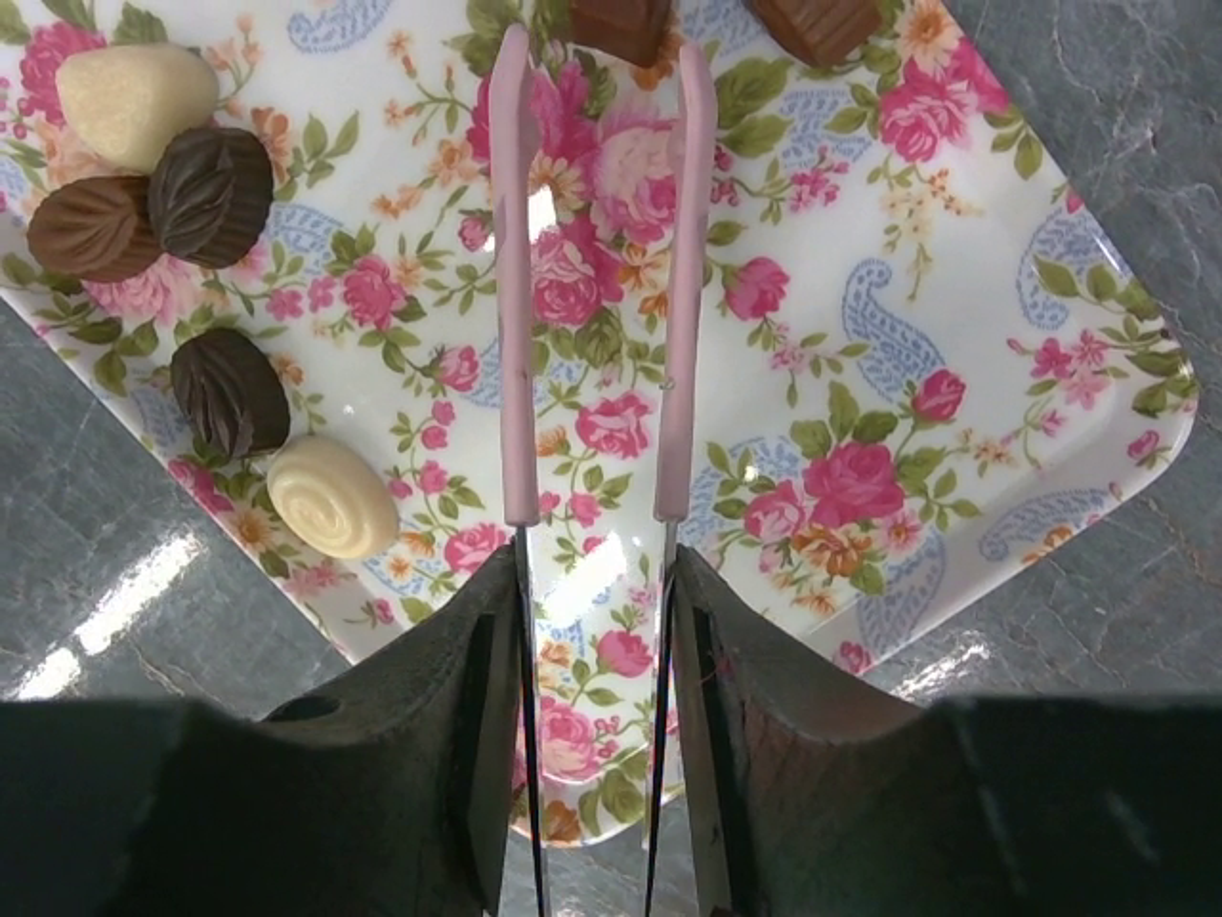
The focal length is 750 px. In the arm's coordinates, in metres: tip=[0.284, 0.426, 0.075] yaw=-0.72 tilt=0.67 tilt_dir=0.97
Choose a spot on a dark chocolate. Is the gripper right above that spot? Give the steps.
Dark chocolate: pixel (231, 400)
Going straight down, the gripper lands at: (616, 497)
Offset right in the image ≈ -0.097 m
Offset up in the image ≈ 0.028 m
Image right, in the arm's axes = (cos(yaw), sin(yaw)) = (cos(-0.72), sin(-0.72)) = (0.752, -0.659)
Image up, in the arm's axes = (-sin(yaw), cos(yaw)) = (0.659, 0.752)
Move = offset right · image right + offset up · image up = -0.097 · (0.752, -0.659) + 0.028 · (0.659, 0.752) = (-0.054, 0.085) m
New position = tip + move = (0.284, 0.426) + (-0.054, 0.085) = (0.230, 0.511) m
Length of the move = √((-0.054)² + 0.085²) = 0.101 m
Lined up (within 0.02 m)? 0.101 ≥ 0.02, so no
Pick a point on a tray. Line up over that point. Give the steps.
Tray: pixel (940, 363)
Going straight down, the gripper lands at: (616, 497)
Offset right in the image ≈ 0.082 m
Offset up in the image ≈ 0.036 m
Image right, in the arm's axes = (cos(yaw), sin(yaw)) = (cos(-0.72), sin(-0.72)) = (0.752, -0.659)
Image up, in the arm's axes = (-sin(yaw), cos(yaw)) = (0.659, 0.752)
Move = offset right · image right + offset up · image up = 0.082 · (0.752, -0.659) + 0.036 · (0.659, 0.752) = (0.085, -0.027) m
New position = tip + move = (0.284, 0.426) + (0.085, -0.027) = (0.369, 0.399) m
Length of the move = √(0.085² + (-0.027)²) = 0.089 m
Lined up to begin with (within 0.02 m)? 0.089 ≥ 0.02, so no
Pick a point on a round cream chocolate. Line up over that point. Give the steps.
Round cream chocolate: pixel (329, 495)
Going straight down, the gripper lands at: (616, 497)
Offset right in the image ≈ -0.074 m
Offset up in the image ≈ 0.003 m
Image right, in the arm's axes = (cos(yaw), sin(yaw)) = (cos(-0.72), sin(-0.72)) = (0.752, -0.659)
Image up, in the arm's axes = (-sin(yaw), cos(yaw)) = (0.659, 0.752)
Move = offset right · image right + offset up · image up = -0.074 · (0.752, -0.659) + 0.003 · (0.659, 0.752) = (-0.054, 0.051) m
New position = tip + move = (0.284, 0.426) + (-0.054, 0.051) = (0.230, 0.477) m
Length of the move = √((-0.054)² + 0.051²) = 0.074 m
Lined up to begin with (within 0.02 m)? 0.074 ≥ 0.02, so no
